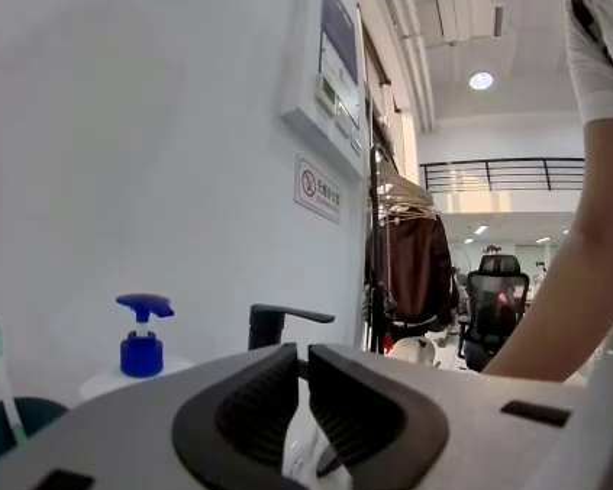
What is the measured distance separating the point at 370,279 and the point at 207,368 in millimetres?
755

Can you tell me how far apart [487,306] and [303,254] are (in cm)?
180.8

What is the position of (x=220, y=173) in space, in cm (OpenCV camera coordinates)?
(-13.0, -10.9, 30.8)

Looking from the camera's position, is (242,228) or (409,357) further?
(409,357)

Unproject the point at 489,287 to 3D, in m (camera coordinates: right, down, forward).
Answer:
(1.490, 0.360, 1.478)

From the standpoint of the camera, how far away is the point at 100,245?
17.1 centimetres

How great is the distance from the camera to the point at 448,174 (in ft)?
15.398

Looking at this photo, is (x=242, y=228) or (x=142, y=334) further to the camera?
(x=242, y=228)

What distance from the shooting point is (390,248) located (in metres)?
1.393

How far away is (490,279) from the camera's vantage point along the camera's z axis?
148.6 centimetres

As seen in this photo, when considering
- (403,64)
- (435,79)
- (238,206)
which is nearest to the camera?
(238,206)

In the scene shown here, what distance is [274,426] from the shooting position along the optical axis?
0.081m

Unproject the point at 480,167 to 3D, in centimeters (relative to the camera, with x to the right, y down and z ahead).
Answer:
(417.6, -182.3, 426.1)

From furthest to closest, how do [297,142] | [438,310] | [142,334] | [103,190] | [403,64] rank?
[403,64], [438,310], [297,142], [103,190], [142,334]

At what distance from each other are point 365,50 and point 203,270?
4.140 metres

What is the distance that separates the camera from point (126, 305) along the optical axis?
0.401ft

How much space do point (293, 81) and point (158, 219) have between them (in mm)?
416

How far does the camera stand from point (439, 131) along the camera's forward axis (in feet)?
15.710

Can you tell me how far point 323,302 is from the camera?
0.588 meters

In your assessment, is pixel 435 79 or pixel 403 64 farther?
pixel 435 79

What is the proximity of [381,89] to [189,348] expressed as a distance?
479.9 cm

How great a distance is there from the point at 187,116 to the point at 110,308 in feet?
0.842

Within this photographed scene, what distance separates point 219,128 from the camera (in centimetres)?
29.8
